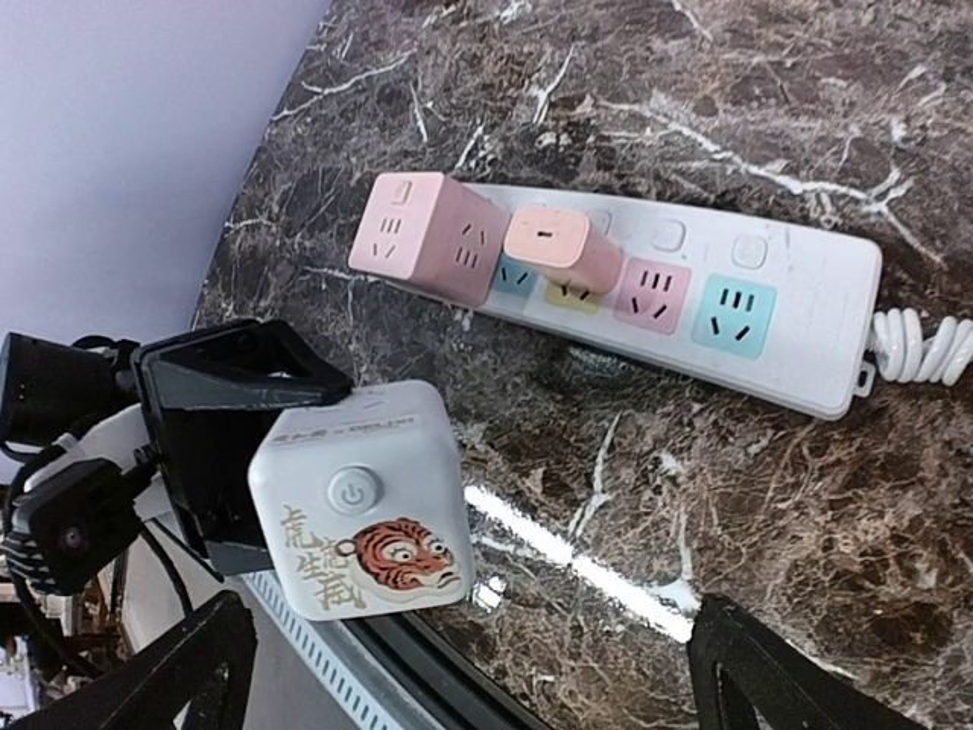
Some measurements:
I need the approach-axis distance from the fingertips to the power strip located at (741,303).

About 0.139 m, forward only.

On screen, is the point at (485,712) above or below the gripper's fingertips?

The point at (485,712) appears below the gripper's fingertips in the picture.

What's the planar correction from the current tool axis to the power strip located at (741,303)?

Move 0.118 m to the right and 0.022 m up to align with the power strip located at (741,303).

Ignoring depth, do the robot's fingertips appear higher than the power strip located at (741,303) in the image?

No.

